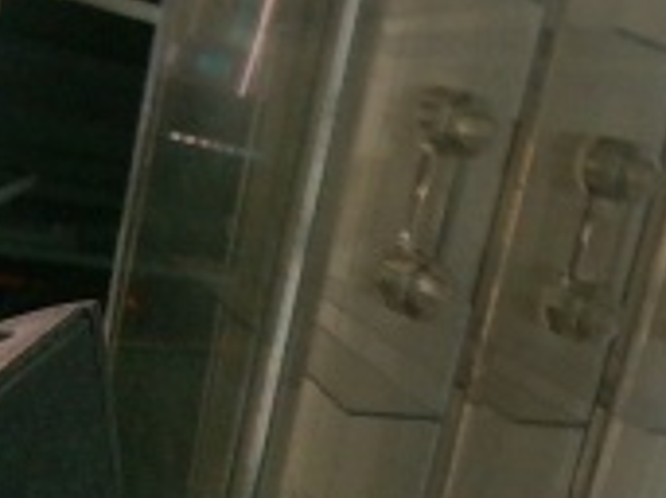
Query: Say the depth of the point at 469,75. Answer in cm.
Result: It's 13 centimetres away.
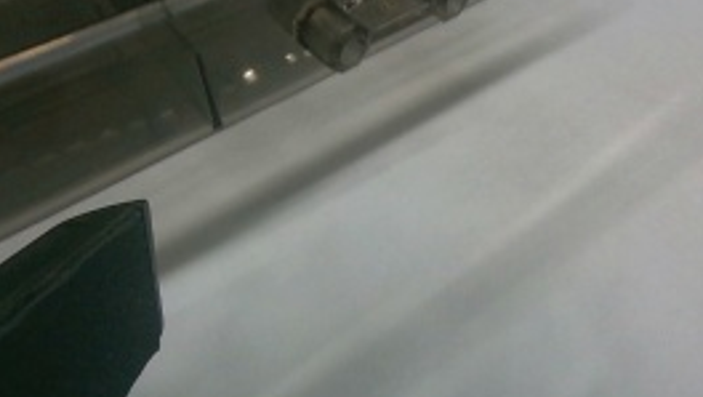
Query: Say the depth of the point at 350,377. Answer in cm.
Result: It's 15 centimetres away.
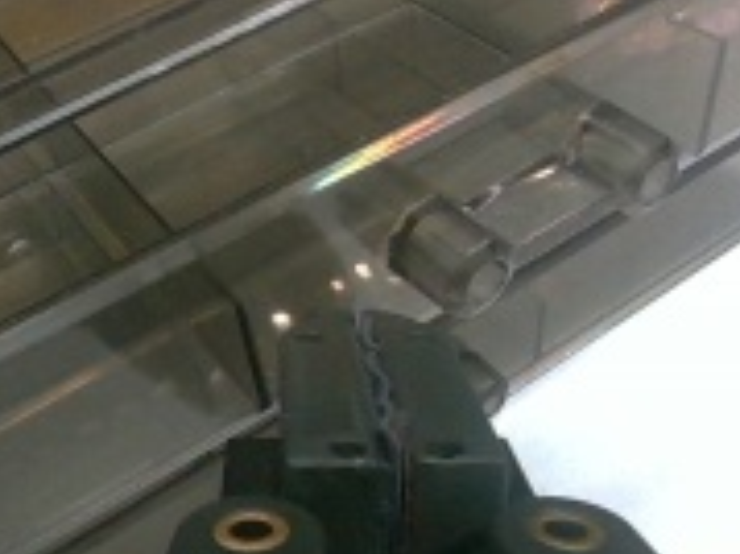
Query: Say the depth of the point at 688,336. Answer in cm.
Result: It's 20 centimetres away.
